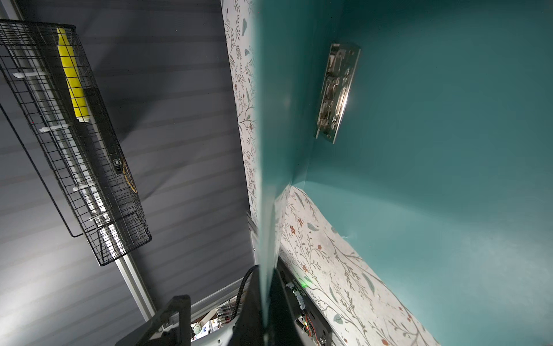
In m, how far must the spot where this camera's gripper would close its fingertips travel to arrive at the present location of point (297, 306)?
0.420

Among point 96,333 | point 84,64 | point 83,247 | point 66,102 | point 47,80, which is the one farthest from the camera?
point 96,333

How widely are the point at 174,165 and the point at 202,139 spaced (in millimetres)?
100

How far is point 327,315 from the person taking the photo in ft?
1.208

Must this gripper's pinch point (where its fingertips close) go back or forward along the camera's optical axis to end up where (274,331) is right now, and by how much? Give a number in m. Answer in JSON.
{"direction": "back", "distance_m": 0.035}

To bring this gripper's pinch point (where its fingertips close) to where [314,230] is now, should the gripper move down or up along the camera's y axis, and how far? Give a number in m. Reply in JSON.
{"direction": "down", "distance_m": 0.050}

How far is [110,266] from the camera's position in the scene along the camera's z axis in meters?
0.528

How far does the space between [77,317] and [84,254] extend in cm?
18.8

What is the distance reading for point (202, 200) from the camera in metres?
0.607

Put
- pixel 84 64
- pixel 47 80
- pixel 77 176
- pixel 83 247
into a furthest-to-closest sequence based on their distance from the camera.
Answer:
pixel 83 247 > pixel 77 176 > pixel 47 80 > pixel 84 64

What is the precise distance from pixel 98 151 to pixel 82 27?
0.231 m

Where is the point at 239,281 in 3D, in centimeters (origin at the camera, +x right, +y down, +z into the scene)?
(-11.1, 42.6, 78.5)

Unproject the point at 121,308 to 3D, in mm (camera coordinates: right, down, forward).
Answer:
(-434, 391, 580)

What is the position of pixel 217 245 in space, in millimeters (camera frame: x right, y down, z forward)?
(-175, 251, 683)

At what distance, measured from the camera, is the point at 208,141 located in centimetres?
55.9

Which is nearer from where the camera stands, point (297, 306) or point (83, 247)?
point (297, 306)

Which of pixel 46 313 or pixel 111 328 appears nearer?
pixel 46 313

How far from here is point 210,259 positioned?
0.688 m

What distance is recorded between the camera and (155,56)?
446 mm

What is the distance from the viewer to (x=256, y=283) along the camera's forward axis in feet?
0.267

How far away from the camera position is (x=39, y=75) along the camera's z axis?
35.2 centimetres

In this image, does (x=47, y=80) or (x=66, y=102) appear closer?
(x=47, y=80)

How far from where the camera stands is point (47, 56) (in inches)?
14.13

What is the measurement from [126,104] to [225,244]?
0.500 metres

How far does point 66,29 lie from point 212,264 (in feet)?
2.200

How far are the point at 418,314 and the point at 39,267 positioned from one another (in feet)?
2.430

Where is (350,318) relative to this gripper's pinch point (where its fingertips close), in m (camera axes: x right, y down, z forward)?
(0.133, 0.170, 0.211)
